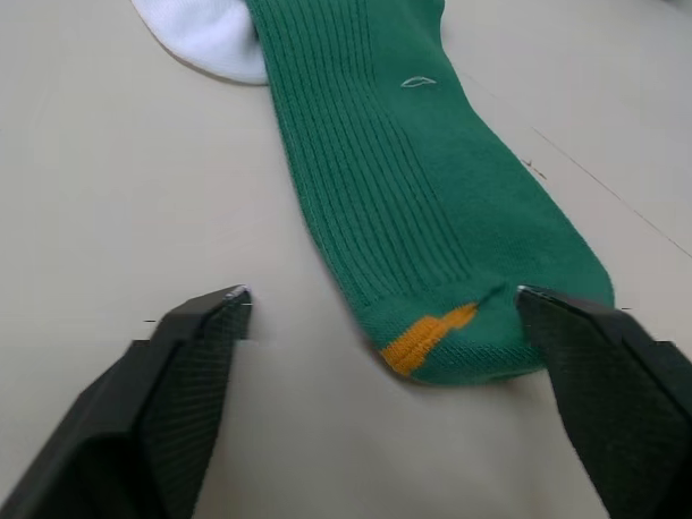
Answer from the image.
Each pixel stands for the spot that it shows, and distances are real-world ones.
Measure how far pixel (673, 349) and pixel (335, 476) are from each other. ~6.8 cm
How far away does pixel (673, 349) sit from the point where this was shot? ~7.0 cm
If you stretched a string from pixel (607, 295) straight to pixel (475, 348), how long would it be? ~5.6 cm
What's the spatial distance between pixel (376, 13) and pixel (513, 503)? ~16.1 cm
What's the depth of pixel (513, 503) in this frame? ~10.3 cm
the depth at pixel (660, 227)? ~18.8 cm
Checking: how far is pixel (335, 476) from my camera right now? ~9.5 cm
